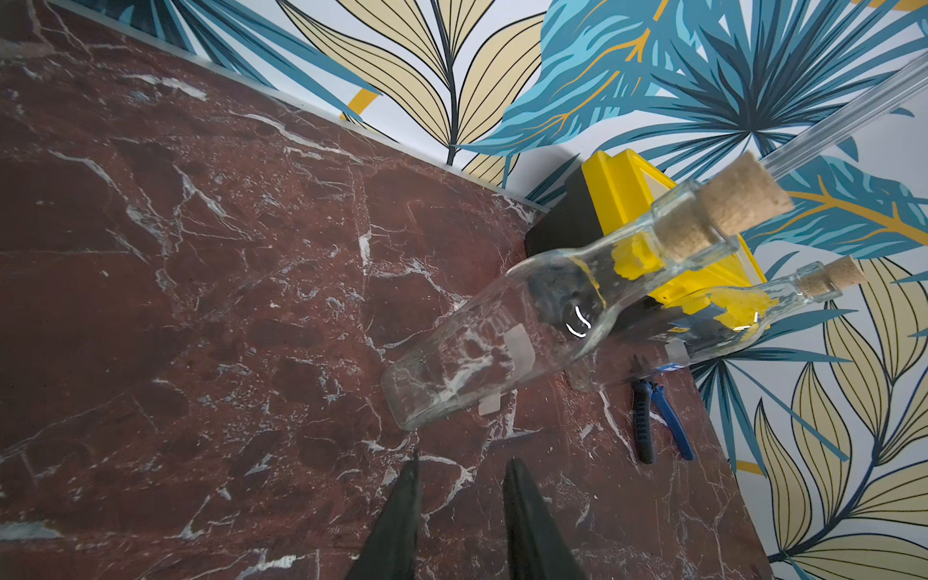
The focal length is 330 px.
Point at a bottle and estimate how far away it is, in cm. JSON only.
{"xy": [546, 311], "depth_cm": 15.4}
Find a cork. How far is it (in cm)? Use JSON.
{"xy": [742, 198], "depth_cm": 10.5}
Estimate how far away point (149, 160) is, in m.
0.26
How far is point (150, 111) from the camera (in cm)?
28.1
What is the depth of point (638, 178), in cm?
36.1
